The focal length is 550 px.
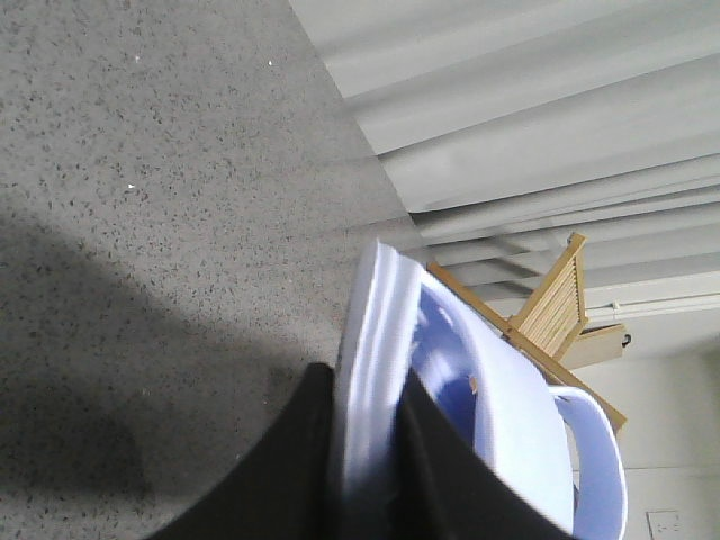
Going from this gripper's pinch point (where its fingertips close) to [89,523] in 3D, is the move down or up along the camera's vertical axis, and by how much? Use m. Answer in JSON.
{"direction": "down", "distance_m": 0.089}

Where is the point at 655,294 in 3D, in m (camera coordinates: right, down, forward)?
(0.673, 0.106, 1.279)

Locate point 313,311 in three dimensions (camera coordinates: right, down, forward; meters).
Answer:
(-0.044, 0.058, 0.511)

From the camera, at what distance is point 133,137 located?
31.5 cm

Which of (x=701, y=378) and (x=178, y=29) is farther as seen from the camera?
(x=701, y=378)

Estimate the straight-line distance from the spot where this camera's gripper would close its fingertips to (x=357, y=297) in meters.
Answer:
0.03

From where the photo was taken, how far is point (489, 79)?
2.269 feet

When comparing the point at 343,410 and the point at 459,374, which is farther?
the point at 459,374

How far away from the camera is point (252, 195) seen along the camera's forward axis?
1.423 feet

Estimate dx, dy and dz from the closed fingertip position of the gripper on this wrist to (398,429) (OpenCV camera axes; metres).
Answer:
(0.007, -0.003, -0.024)

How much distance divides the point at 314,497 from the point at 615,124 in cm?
79.9

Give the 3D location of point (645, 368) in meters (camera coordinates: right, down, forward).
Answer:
(0.880, 0.374, 1.732)

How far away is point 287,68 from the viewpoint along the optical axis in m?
0.54

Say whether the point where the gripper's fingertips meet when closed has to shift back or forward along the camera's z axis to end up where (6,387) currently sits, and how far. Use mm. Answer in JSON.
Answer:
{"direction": "forward", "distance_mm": 105}

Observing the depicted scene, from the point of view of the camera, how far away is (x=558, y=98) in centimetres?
69.8

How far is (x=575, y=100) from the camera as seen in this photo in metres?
0.76

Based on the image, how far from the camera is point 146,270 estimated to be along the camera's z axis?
1.010ft

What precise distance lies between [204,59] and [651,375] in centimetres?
174.3

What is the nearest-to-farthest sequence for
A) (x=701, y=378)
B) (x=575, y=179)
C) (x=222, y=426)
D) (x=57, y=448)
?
(x=57, y=448)
(x=222, y=426)
(x=575, y=179)
(x=701, y=378)

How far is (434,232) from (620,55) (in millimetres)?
458

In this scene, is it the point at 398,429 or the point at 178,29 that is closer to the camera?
the point at 398,429

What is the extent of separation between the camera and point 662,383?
1704mm

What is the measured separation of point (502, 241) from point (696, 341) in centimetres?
84.9

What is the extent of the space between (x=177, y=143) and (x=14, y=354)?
169 mm

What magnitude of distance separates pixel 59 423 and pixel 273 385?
193 millimetres

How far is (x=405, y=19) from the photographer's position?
0.61 metres

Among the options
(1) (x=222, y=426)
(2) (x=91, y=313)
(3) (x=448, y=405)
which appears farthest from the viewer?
(1) (x=222, y=426)
